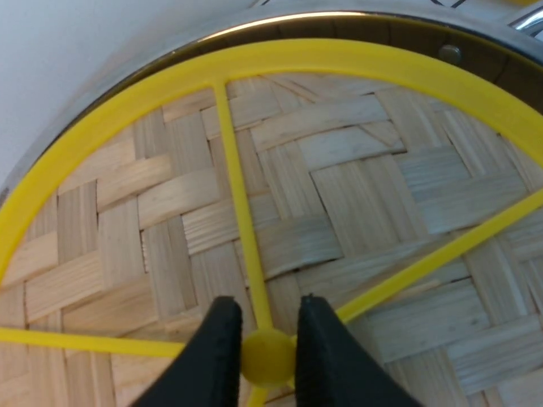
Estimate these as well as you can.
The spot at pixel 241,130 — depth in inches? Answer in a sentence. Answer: Measured from the camera, the spot at pixel 241,130 is 6.5 inches away.
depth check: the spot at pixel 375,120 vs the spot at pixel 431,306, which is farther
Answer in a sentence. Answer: Of the pair the spot at pixel 375,120 and the spot at pixel 431,306, the one farther out is the spot at pixel 375,120.
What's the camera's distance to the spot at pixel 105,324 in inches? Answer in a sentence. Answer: The spot at pixel 105,324 appears at a camera distance of 5.6 inches.
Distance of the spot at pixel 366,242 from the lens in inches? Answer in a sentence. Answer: The spot at pixel 366,242 has a depth from the camera of 5.6 inches.
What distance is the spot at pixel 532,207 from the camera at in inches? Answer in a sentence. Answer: The distance between the camera and the spot at pixel 532,207 comes out to 5.7 inches.
